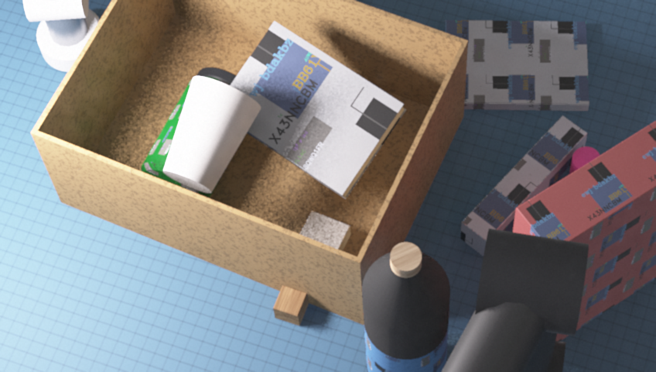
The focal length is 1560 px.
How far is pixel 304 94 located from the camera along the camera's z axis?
1786mm

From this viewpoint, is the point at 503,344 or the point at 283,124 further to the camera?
the point at 283,124

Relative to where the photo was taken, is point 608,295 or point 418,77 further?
point 418,77

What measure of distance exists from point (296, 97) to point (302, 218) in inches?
6.15

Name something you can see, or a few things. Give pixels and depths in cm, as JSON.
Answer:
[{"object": "box", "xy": [524, 182], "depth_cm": 181.6}]

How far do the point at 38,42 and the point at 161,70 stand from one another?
0.16 metres

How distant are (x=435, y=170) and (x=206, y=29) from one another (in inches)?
14.02

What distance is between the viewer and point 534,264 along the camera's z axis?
1.33 meters

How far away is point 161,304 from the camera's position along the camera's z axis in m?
1.81

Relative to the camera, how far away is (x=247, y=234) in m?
1.71

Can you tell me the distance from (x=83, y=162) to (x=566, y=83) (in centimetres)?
59.8

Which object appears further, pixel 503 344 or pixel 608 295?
pixel 608 295

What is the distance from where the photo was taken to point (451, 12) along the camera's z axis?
1.98 metres

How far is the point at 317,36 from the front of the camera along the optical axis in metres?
1.89

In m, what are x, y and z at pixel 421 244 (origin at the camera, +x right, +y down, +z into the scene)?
(0.110, 0.069, 1.835)

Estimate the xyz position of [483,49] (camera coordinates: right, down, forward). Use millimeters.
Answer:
(193, -168, 1937)

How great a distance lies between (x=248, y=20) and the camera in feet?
6.33

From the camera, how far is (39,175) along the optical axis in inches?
74.87
